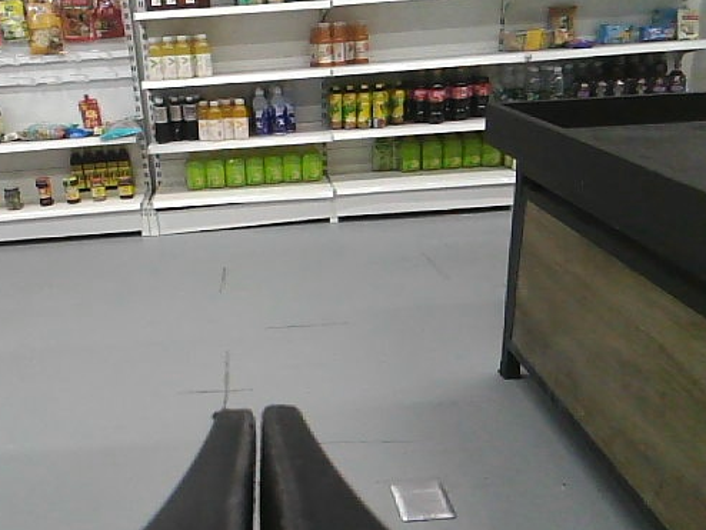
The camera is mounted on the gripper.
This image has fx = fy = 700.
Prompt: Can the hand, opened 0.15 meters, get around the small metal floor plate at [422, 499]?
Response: Yes

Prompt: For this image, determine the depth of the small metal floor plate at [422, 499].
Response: 1.54 meters

